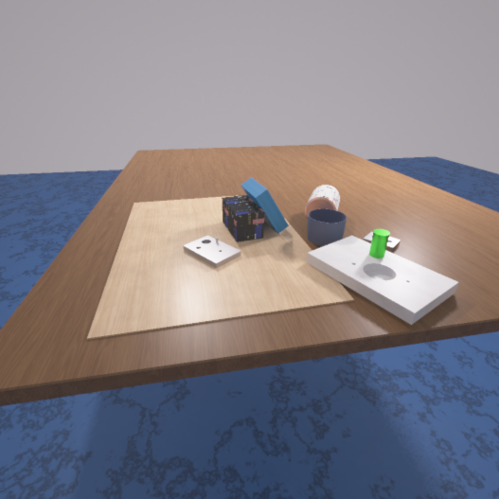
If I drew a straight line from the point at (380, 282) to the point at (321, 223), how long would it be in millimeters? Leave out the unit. 179
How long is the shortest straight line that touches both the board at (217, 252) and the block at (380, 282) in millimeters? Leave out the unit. 127
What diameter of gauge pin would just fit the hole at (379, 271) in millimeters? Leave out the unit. 53
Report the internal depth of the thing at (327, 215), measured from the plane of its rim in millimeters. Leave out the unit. 51
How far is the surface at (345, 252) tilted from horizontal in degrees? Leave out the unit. 0
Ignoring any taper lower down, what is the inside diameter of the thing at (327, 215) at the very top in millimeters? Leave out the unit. 78
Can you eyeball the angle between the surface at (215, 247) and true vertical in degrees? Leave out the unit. 89
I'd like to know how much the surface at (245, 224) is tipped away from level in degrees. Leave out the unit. 90
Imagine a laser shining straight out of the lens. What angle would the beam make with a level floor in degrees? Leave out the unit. 29
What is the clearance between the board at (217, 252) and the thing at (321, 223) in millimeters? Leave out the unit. 161
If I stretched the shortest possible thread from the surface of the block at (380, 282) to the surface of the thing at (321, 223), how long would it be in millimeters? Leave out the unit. 14
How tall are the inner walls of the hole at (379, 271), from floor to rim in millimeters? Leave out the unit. 14
